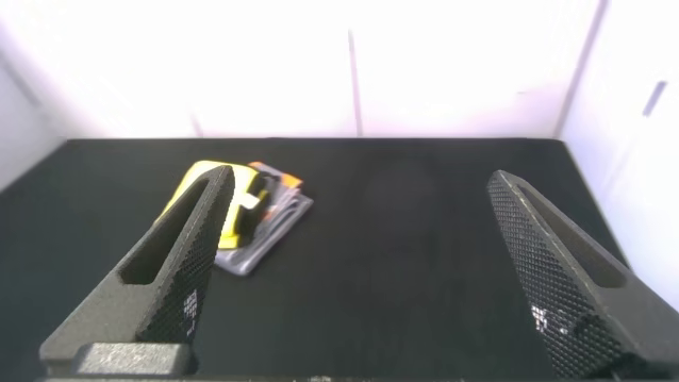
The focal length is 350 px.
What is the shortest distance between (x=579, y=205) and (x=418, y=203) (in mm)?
247

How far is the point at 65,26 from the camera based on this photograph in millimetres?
711

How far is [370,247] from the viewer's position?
1.737 feet

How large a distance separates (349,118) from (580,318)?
0.691 metres

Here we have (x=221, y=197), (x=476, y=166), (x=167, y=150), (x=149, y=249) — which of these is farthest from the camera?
(x=167, y=150)

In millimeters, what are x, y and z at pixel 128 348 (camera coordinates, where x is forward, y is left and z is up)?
(62, 39, -29)

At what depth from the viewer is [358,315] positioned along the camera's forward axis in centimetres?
44.5

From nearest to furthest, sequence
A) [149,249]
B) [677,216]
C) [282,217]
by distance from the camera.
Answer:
[149,249], [677,216], [282,217]

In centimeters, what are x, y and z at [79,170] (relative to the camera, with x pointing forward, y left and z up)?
(82.4, 62.9, 4.9)

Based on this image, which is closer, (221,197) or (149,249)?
(149,249)

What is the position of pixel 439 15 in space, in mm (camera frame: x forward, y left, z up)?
(587, -169, 297)

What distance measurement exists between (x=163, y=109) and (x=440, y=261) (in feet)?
2.298

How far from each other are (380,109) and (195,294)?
26.26 inches

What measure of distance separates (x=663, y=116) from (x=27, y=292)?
938mm

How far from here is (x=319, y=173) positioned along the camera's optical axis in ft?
2.256

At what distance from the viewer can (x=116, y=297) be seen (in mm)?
73

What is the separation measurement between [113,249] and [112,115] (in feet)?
1.342

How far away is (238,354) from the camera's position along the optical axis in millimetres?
426

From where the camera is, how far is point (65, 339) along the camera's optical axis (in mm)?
64

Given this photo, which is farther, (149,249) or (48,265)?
(48,265)

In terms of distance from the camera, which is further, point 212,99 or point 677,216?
point 212,99

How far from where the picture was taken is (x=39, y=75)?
79.7cm

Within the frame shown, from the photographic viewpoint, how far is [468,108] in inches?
26.85
